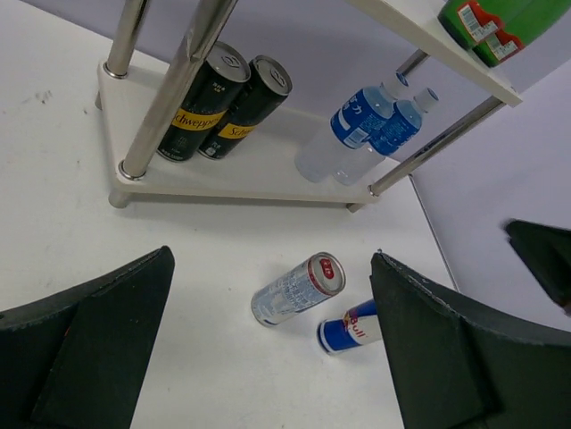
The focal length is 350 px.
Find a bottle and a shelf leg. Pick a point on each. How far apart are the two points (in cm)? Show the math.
Bottle: pixel (368, 111), depth ≈ 48.1 cm
Shelf leg: pixel (211, 17), depth ≈ 25.3 cm
Difference across the image ≈ 16.9 cm
Depth difference = 48.1 - 25.3 = 22.8 cm
Total distance = √(difference across the image² + depth difference²) = √(16.9² + 22.8²) = 28.4 cm
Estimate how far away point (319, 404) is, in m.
0.46
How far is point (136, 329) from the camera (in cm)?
11.4
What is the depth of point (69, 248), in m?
0.38
